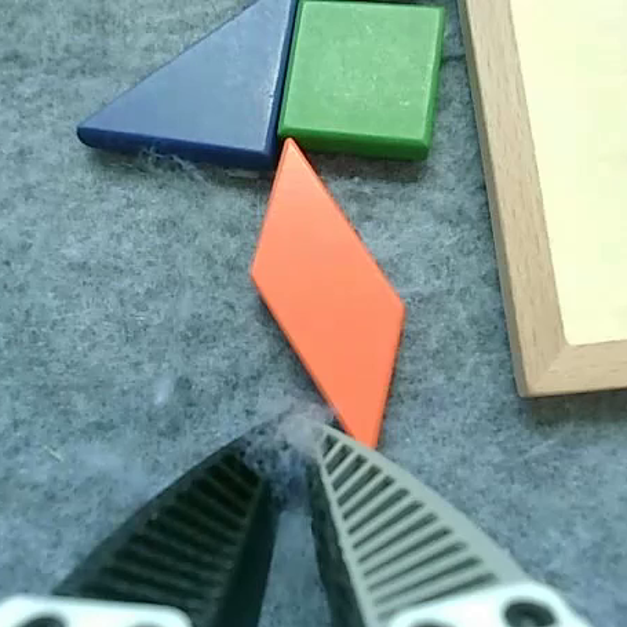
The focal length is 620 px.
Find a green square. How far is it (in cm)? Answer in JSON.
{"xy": [361, 76], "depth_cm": 14.0}
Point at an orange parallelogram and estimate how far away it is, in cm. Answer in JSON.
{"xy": [330, 310], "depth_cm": 13.1}
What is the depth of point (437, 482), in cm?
13.3
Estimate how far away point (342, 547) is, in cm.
9.1
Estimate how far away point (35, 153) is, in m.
0.152
